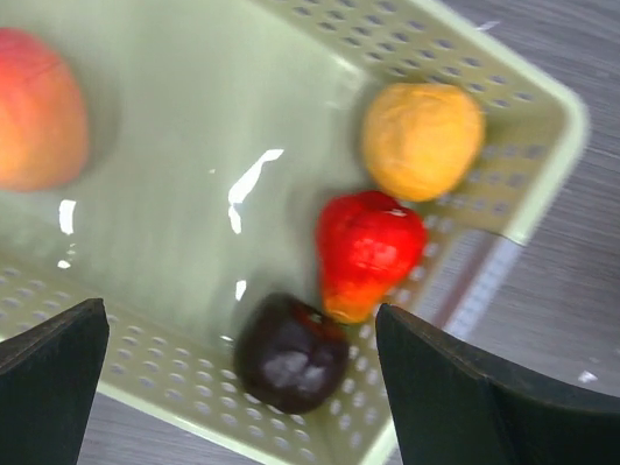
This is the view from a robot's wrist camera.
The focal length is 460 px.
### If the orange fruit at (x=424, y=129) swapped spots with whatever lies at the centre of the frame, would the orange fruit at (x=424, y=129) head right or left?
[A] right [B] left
B

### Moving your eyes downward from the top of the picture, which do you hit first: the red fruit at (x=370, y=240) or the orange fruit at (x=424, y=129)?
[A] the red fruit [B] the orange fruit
B

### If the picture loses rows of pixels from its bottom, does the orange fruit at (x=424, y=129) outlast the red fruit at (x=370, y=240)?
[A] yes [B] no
A

